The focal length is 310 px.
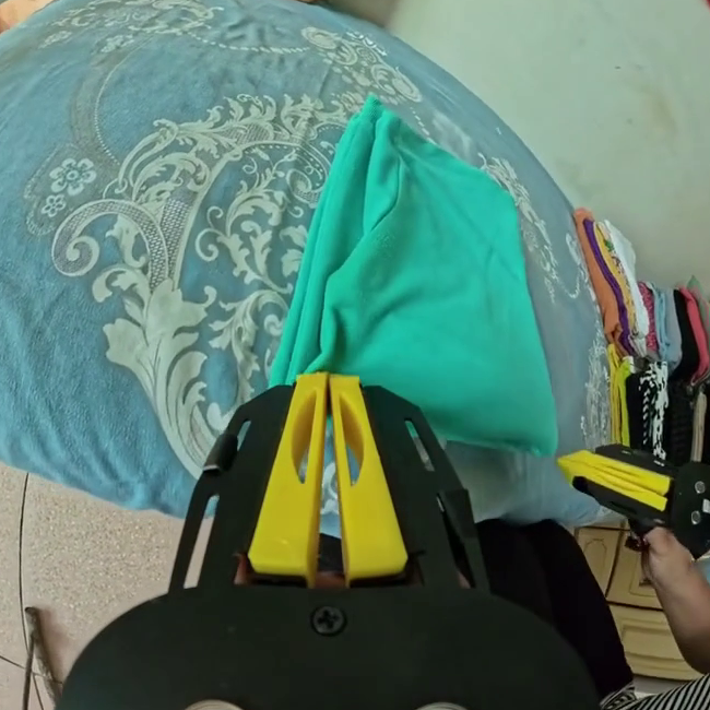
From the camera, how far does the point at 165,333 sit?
19.8 centimetres

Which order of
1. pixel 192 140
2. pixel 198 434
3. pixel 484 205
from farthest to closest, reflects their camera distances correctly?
pixel 484 205
pixel 192 140
pixel 198 434

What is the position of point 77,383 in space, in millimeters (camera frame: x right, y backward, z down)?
(-188, -153, 15)

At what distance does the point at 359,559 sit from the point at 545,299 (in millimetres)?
693

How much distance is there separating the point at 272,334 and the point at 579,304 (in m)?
0.88

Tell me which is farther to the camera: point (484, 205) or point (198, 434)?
point (484, 205)

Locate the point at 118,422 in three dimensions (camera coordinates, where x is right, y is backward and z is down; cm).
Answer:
(-16.0, -16.4, 4.2)

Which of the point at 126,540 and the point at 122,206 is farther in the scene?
the point at 126,540

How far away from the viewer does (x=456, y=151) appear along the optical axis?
1.805ft

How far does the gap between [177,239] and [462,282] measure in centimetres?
31.4

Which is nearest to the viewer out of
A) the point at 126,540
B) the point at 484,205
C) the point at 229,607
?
the point at 229,607

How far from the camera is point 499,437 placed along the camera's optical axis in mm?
311

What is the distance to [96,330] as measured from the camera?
0.558 ft

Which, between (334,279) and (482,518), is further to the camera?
(482,518)

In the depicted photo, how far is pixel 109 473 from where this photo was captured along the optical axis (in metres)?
0.16

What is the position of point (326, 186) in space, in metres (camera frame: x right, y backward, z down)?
(-0.029, -0.313, -0.188)

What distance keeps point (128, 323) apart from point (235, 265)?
3.97 inches

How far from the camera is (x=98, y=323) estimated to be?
17.2 centimetres

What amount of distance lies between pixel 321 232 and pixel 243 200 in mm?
85

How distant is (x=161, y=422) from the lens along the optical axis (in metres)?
0.18

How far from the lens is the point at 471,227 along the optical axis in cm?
41.2

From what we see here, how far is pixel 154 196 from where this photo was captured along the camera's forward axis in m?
0.22

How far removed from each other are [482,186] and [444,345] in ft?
1.12
